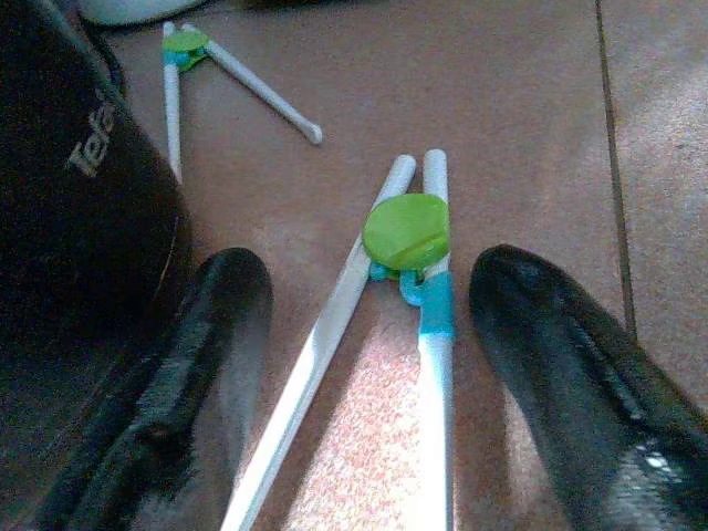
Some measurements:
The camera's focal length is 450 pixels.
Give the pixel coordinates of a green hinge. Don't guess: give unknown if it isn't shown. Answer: (406, 231)
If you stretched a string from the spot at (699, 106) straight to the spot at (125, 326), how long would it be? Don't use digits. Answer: Six inches
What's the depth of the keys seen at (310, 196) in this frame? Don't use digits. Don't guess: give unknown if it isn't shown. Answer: unknown
